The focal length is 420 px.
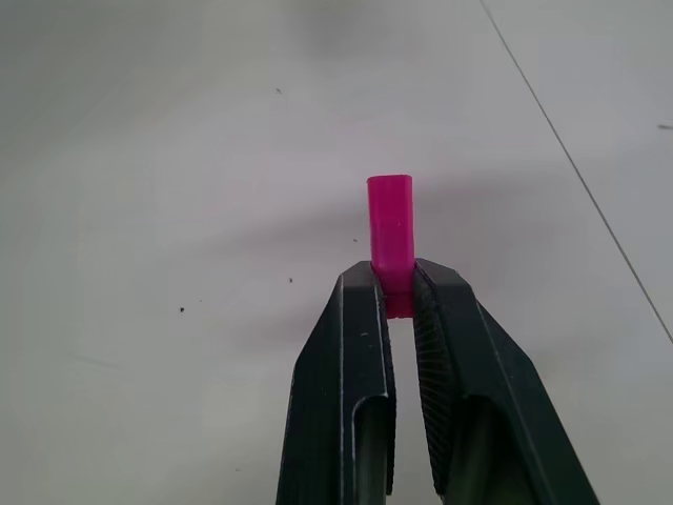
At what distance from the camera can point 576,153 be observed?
0.249m

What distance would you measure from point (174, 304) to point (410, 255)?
0.119 meters

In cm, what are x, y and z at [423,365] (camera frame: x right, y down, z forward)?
(1.8, 2.2, 8.0)

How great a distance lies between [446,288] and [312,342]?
0.086 feet

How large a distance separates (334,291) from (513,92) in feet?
0.800

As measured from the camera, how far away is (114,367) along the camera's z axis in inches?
6.35

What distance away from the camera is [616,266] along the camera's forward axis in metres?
0.214

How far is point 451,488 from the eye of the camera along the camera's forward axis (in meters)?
0.067

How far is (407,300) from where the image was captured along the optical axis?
0.303 feet

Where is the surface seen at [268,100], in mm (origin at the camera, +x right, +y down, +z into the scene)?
(-34, -83, 227)

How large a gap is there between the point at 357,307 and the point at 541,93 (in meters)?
0.262

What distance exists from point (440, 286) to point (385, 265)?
0.019 meters

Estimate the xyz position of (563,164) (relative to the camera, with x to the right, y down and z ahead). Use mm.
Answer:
(136, -51, 242)

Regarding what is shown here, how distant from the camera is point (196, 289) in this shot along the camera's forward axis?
0.178 meters

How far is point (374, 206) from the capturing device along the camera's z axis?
3.73 inches

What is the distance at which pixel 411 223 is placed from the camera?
9.5 centimetres

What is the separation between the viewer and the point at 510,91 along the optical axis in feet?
0.862

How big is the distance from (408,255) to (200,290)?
11.4cm
